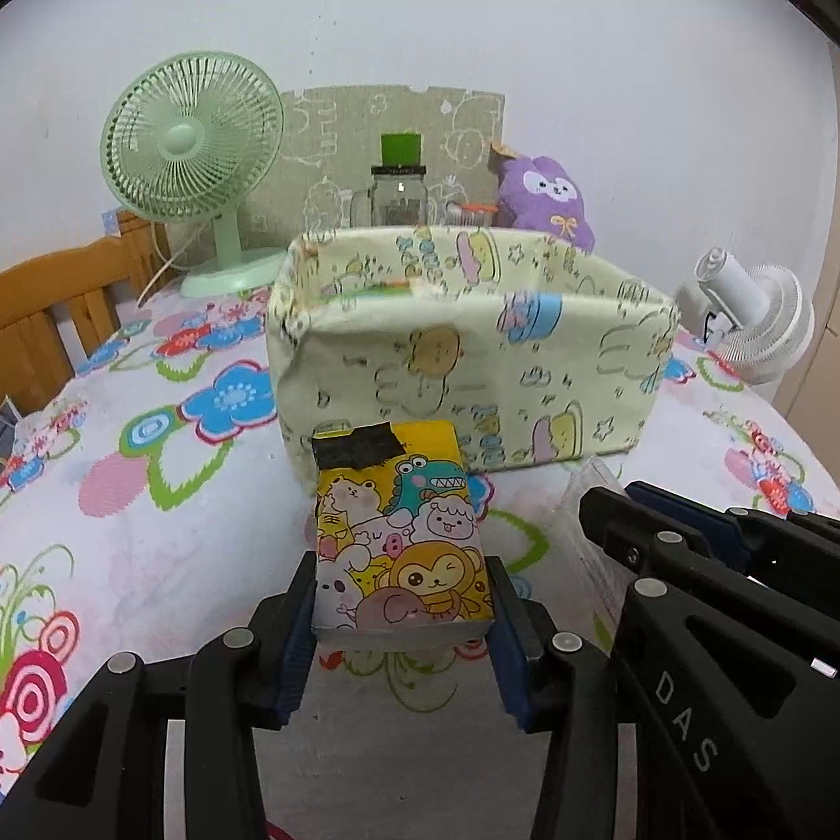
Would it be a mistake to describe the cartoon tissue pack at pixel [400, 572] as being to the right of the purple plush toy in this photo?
Yes

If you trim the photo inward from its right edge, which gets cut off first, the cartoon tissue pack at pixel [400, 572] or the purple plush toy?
The purple plush toy

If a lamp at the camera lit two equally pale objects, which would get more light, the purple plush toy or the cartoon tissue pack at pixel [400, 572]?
The cartoon tissue pack

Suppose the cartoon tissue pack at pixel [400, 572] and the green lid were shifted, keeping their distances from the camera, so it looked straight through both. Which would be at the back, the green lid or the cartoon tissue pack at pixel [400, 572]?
The green lid

